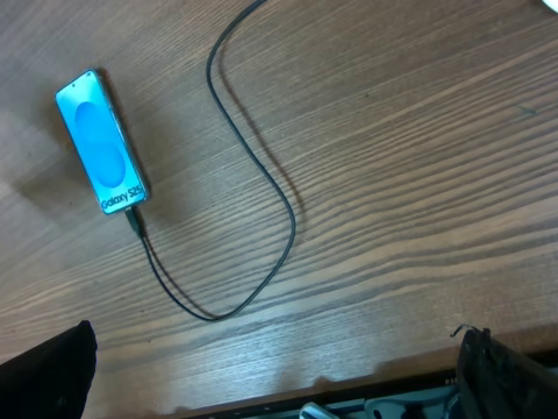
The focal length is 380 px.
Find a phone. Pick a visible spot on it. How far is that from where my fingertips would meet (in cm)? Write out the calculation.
Where the fingertips would meet: at (276, 347), depth: about 9.5 cm
Phone: at (84, 103), depth: about 39.8 cm
Ahead = object depth - fingertip depth = 39.8 - 9.5 = 30.3 cm
Right of the fingertips: about -20.5 cm
Down from the fingertips: about -14.7 cm
Straight-line distance = sqrt(ahead^2 + right^2 + down^2) = sqrt(30.3^2 + (-20.5)^2 + (-14.7)^2) = 39.4 cm
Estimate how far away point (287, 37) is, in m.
0.319
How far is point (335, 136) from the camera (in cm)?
32.5
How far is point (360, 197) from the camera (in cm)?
33.0
